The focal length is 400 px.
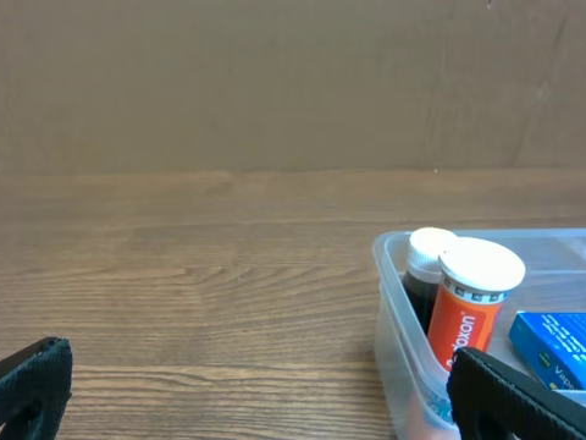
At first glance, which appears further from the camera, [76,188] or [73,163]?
[73,163]

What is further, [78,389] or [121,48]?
[121,48]

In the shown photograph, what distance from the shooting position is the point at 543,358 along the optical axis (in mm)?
283

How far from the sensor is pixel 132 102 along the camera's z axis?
21.77 inches

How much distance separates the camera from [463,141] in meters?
0.61

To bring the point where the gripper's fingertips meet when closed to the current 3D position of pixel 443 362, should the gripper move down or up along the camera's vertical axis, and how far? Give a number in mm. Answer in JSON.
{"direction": "down", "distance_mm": 37}

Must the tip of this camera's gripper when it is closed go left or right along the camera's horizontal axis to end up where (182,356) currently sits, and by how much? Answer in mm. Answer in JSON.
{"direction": "left", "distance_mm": 77}

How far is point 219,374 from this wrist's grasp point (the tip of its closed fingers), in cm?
21.5

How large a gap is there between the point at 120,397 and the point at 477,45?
0.58 metres

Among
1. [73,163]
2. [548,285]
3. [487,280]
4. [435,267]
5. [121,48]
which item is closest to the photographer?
[487,280]

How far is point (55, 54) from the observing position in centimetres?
51.4

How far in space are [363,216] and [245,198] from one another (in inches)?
6.15

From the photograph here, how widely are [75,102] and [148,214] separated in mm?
217

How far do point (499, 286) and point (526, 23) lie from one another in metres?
0.51

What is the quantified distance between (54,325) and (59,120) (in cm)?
36.7

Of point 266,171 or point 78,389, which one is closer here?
point 78,389

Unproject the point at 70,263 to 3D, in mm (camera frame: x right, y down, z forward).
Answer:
(-235, 46, 398)

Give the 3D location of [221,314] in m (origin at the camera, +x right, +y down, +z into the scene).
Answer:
(-0.063, 0.082, 0.342)

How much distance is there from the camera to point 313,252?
42.8 centimetres

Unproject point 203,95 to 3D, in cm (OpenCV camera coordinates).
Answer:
(-12.8, -17.6, 55.5)

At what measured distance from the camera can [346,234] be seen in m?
0.46

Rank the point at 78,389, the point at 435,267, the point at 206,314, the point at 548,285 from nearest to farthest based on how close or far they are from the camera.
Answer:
the point at 435,267, the point at 78,389, the point at 548,285, the point at 206,314

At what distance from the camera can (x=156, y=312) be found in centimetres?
34.1

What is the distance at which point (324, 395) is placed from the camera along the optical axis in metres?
0.28

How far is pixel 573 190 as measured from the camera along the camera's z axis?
1.893 ft

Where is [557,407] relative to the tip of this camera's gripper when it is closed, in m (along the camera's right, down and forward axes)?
(0.053, -0.003, -0.026)

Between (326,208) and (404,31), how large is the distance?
0.831 ft
